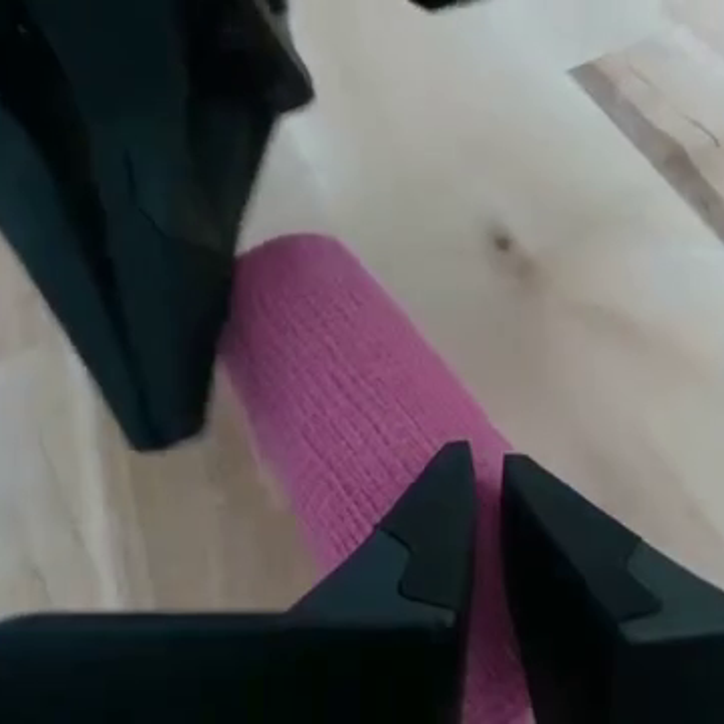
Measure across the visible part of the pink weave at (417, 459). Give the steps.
True size ≈ 4.0 cm
Edge pixels: (312, 545), (481, 408)
Apparent size = sqrt((481 - 312)^2 + (545 - 408)^2) = 218 px
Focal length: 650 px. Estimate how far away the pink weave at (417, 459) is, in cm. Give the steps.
Depth = focal length * true size / apparent size = 650 * 4.0 / 218 = 11.9 cm
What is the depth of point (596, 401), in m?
0.156
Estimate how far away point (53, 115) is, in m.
0.108
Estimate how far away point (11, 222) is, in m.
0.107
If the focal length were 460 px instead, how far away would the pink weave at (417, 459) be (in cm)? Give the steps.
Depth = focal length * true size / apparent size = 460 * 4.0 / 218 = 8.4 cm
